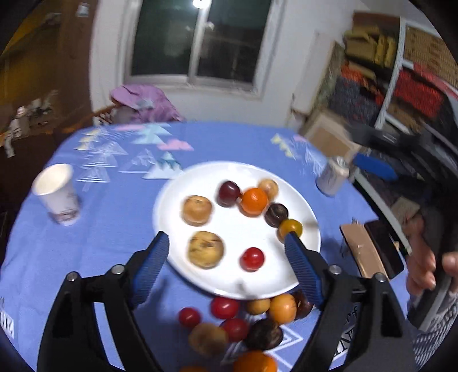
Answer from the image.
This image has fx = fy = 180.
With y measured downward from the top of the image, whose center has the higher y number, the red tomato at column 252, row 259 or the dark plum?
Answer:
the red tomato
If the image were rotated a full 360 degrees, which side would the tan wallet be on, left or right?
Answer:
right
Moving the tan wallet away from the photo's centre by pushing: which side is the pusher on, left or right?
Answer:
left
